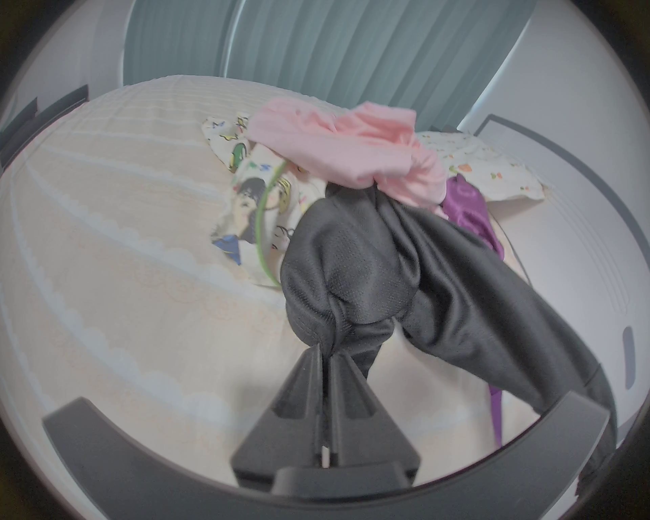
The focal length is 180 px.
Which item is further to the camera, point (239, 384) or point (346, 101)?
point (346, 101)

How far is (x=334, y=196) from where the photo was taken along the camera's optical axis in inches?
4.78

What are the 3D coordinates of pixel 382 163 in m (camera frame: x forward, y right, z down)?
(0.104, 0.038, -0.064)

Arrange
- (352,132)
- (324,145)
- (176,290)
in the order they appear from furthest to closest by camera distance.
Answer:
(352,132), (324,145), (176,290)

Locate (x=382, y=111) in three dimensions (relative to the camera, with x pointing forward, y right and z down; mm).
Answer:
(137, 58, -146)

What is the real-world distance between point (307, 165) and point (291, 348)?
124 millimetres

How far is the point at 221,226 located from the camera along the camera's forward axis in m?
0.108

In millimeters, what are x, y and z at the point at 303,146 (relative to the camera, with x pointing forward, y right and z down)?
(116, -15, -84)

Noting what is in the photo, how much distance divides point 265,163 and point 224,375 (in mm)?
138

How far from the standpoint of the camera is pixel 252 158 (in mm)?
117

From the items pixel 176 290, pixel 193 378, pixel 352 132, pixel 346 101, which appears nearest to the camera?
pixel 193 378

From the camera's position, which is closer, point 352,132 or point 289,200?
point 289,200

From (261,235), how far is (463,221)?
19.3 cm

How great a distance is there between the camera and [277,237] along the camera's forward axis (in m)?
0.107

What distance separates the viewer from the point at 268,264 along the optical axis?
101 millimetres

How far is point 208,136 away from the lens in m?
0.178

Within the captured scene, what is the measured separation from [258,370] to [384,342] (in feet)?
0.300

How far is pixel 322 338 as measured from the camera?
9.1cm

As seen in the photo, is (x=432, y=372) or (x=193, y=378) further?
(x=432, y=372)

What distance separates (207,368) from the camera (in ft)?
0.253

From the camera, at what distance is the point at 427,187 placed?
13.4 centimetres

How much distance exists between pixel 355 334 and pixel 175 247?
139 millimetres

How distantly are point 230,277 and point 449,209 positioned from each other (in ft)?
0.717
